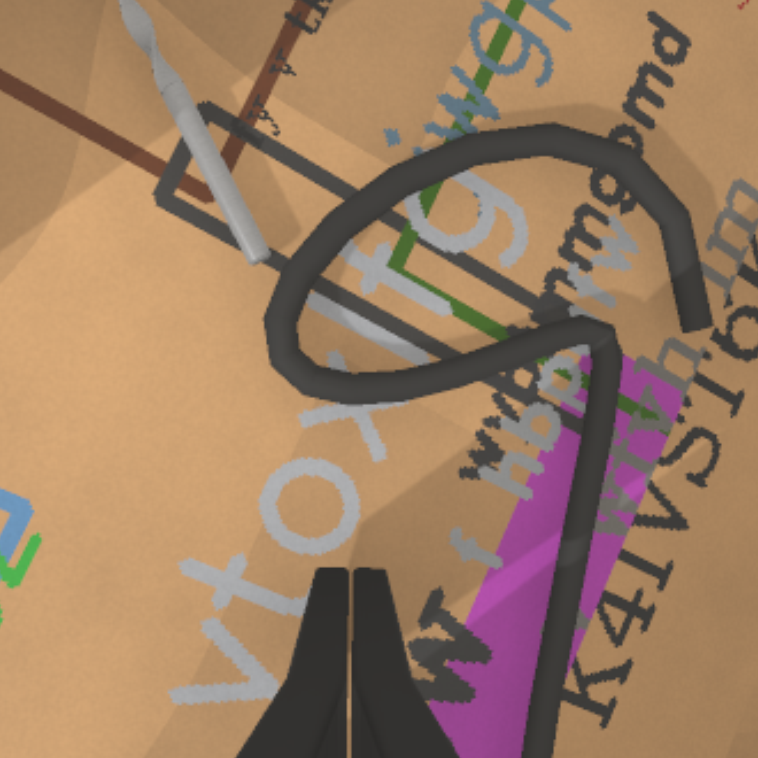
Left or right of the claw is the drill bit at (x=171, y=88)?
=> left
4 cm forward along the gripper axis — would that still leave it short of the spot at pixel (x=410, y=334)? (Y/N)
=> N
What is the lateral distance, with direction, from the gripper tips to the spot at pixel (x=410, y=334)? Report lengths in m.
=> 0.010 m to the right
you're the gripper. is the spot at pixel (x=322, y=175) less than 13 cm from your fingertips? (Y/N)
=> Y
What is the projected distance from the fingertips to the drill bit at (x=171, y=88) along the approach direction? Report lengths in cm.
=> 1.4 cm
